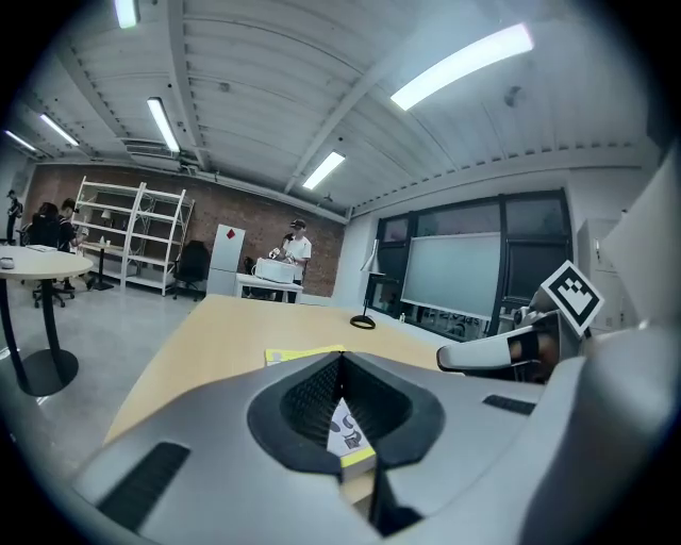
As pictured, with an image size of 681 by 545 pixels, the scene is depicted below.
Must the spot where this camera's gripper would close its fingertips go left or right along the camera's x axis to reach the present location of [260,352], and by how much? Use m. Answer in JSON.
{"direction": "left", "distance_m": 0.225}

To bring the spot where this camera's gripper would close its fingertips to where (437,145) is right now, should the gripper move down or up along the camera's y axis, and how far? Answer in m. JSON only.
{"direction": "up", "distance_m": 1.728}

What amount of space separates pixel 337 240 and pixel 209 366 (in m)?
4.471

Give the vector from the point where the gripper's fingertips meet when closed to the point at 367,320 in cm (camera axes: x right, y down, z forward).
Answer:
(15.5, 22.2, 79.3)

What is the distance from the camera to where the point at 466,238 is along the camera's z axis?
2.106 metres

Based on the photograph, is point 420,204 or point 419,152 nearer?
point 419,152

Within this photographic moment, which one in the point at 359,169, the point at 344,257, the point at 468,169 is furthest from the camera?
the point at 344,257

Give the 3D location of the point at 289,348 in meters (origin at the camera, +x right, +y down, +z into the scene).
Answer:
(-0.152, 0.231, 0.457)

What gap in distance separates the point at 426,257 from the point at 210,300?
3.034 m

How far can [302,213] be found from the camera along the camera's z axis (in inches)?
156.89

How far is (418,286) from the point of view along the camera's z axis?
2.743m

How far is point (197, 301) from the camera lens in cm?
245.4

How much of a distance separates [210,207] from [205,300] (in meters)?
3.512

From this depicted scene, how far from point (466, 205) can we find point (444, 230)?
0.571 metres

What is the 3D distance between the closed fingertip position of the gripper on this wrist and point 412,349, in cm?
63.9

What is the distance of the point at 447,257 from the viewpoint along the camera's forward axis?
235.5cm

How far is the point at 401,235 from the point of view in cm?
329.3

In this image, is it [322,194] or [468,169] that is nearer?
[468,169]

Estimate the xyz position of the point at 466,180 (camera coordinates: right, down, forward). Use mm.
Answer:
(1850, -1360, 1785)

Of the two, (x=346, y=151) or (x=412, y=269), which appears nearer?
(x=346, y=151)

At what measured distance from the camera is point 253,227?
134.34 inches

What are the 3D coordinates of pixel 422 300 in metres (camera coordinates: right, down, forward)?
(1.471, 0.479, 2.629)

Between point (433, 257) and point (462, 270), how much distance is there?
1.859 feet

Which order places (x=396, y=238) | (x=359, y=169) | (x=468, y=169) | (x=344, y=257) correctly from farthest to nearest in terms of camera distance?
(x=344, y=257), (x=396, y=238), (x=359, y=169), (x=468, y=169)

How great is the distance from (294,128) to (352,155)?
3.199ft

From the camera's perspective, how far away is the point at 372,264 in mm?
860

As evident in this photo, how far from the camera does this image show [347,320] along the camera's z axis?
89.2 centimetres
